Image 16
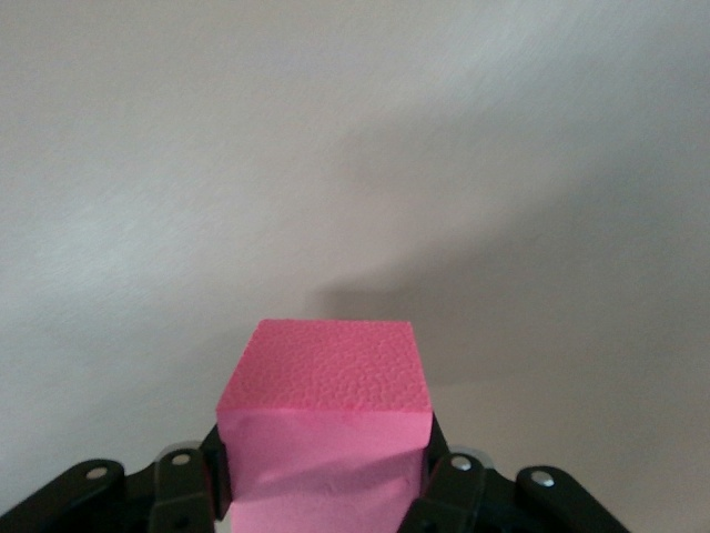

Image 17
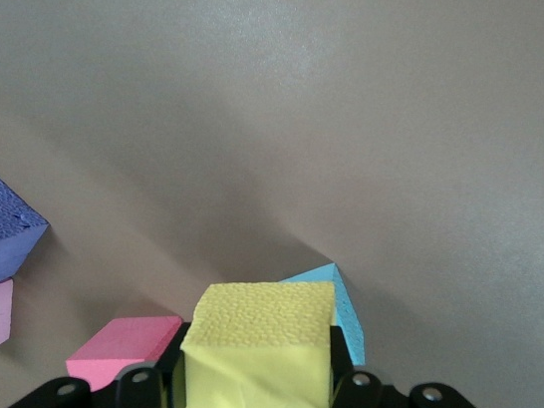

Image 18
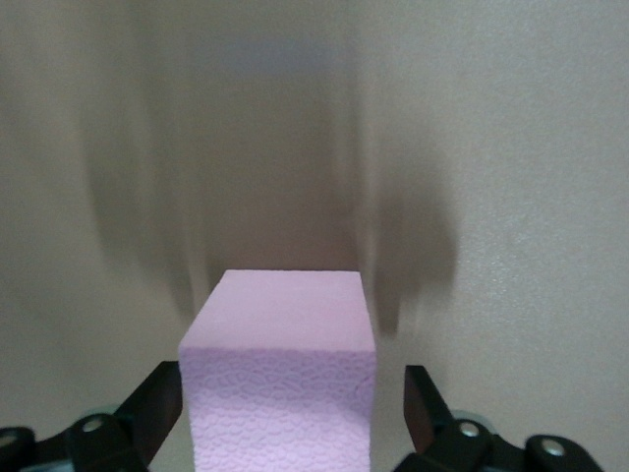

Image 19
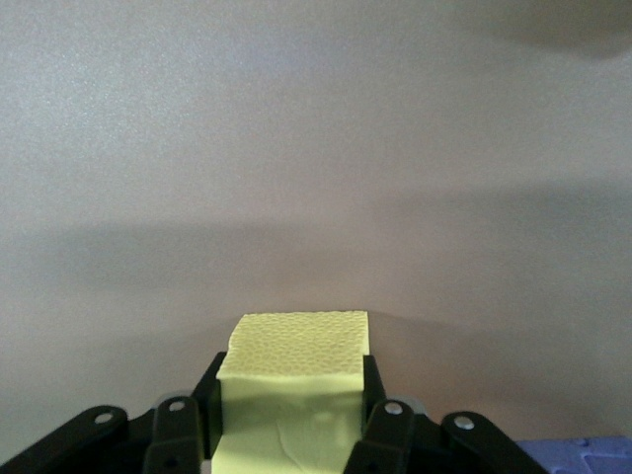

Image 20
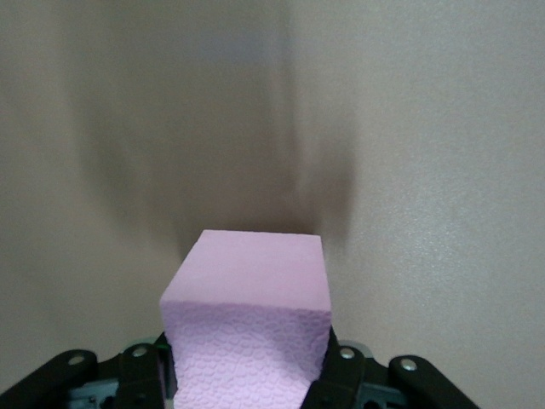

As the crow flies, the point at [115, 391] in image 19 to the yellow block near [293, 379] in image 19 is 125 millimetres.
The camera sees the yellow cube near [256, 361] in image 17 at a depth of 131 millimetres.
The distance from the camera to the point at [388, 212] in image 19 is 169 millimetres.
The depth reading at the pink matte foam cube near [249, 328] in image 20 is 112 millimetres.
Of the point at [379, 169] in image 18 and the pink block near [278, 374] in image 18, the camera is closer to the pink block near [278, 374] in image 18.
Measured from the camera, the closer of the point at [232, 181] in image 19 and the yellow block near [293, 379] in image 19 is the yellow block near [293, 379] in image 19.
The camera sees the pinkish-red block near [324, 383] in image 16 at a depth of 126 millimetres.
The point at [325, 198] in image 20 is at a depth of 170 millimetres.
